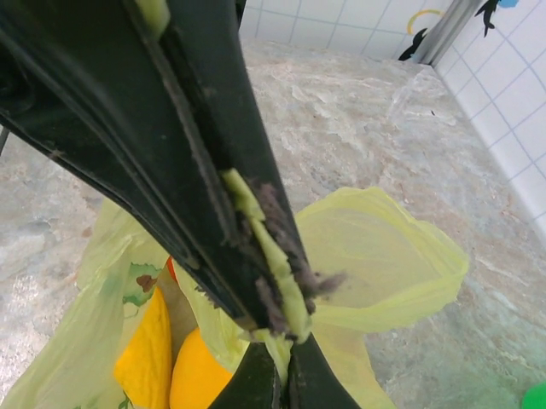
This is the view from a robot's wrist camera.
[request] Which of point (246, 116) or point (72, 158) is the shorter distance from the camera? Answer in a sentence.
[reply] Point (246, 116) is nearer the lens.
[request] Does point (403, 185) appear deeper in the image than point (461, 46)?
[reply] No
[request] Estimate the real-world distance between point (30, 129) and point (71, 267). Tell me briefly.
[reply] Just about 11.5 inches.
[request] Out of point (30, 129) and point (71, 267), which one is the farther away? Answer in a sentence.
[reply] Point (71, 267) is deeper.
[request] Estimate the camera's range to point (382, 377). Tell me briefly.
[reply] Roughly 12.8 inches.
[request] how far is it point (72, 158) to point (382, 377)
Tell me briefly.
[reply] Close to 13.7 inches.
